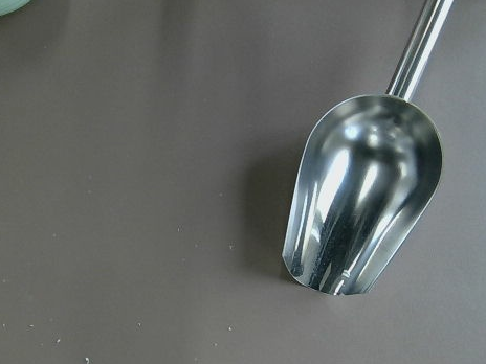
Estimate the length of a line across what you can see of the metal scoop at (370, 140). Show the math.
Actual size ~ 9.0 cm
Opposite edges: (314, 126), (441, 158)
Size in the image = sqrt((441 - 314)**2 + (158 - 126)**2) = 131 px
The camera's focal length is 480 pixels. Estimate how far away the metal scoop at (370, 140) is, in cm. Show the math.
Distance = focal length * actual size / size in the image = 480 * 9.0 / 131 = 33.0 cm
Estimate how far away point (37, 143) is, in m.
0.39
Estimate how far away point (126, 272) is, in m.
0.38
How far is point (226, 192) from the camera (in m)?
0.38
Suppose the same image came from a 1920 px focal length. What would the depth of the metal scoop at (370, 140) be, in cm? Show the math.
Distance = focal length * actual size / size in the image = 1920 * 9.0 / 131 = 131.9 cm
